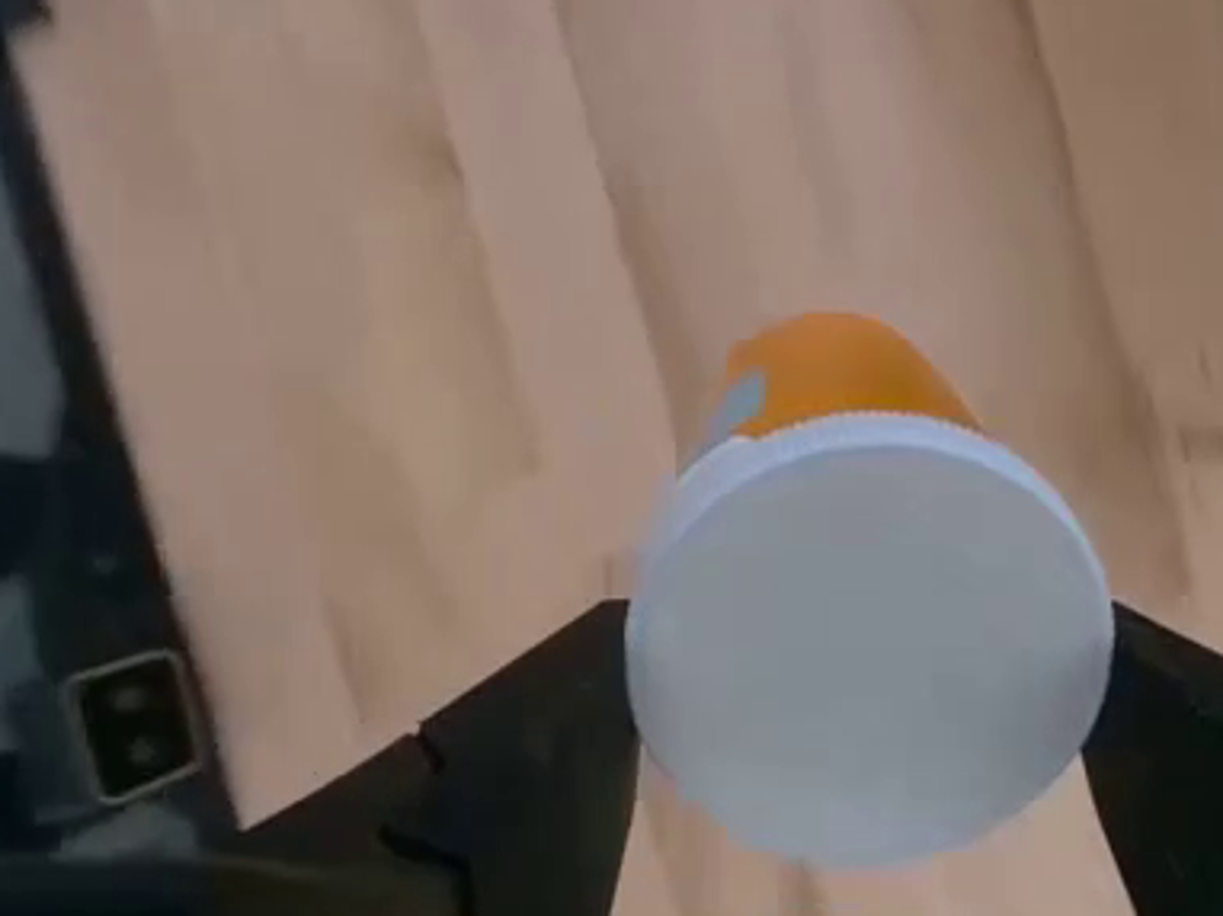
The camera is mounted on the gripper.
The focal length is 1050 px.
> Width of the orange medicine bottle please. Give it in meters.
My estimate is 0.045 metres.
